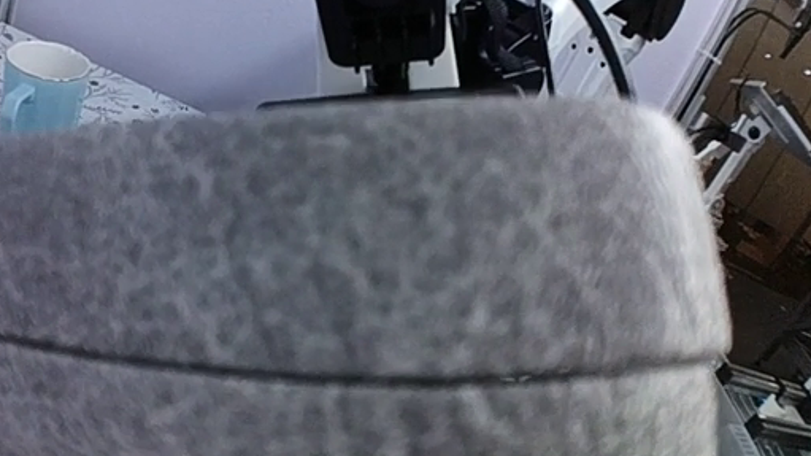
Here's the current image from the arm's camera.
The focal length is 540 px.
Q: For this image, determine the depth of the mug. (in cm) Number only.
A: 40.1
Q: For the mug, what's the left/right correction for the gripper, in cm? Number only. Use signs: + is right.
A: -27.7
